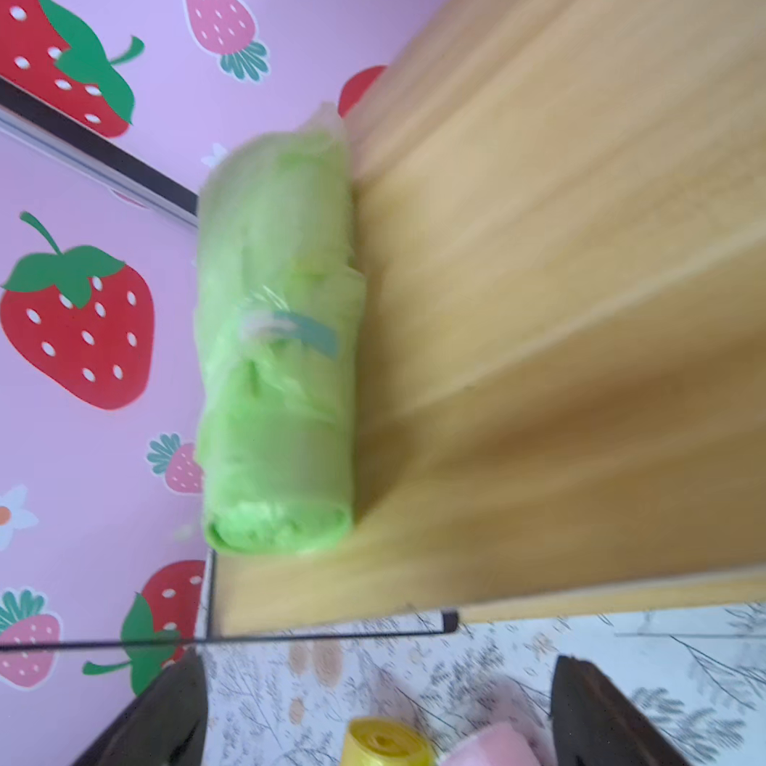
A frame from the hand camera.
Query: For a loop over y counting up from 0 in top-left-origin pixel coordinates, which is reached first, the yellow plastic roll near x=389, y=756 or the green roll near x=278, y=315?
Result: the green roll
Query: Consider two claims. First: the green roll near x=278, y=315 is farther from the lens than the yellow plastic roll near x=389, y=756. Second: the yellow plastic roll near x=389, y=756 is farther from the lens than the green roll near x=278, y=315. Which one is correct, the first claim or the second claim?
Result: the second claim
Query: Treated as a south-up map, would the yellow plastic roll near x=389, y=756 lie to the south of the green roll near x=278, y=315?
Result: no
